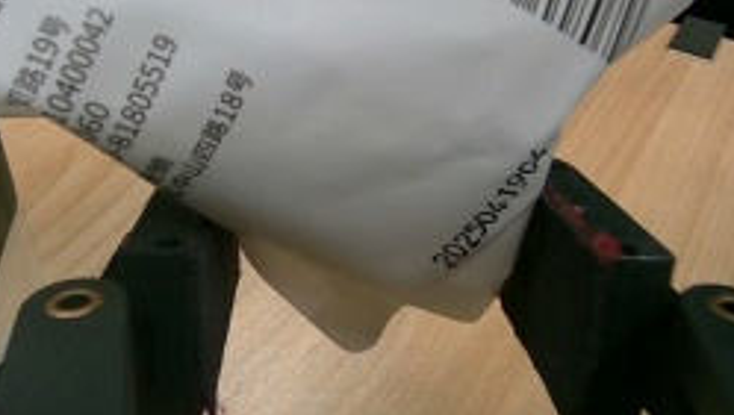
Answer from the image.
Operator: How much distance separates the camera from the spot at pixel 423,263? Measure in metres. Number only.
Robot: 0.074
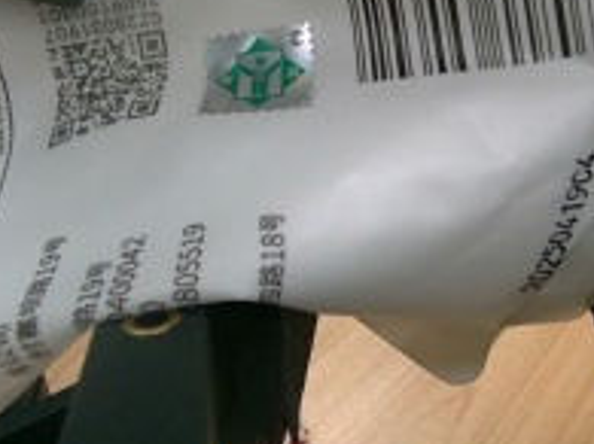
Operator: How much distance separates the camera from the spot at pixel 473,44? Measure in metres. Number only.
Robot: 0.063
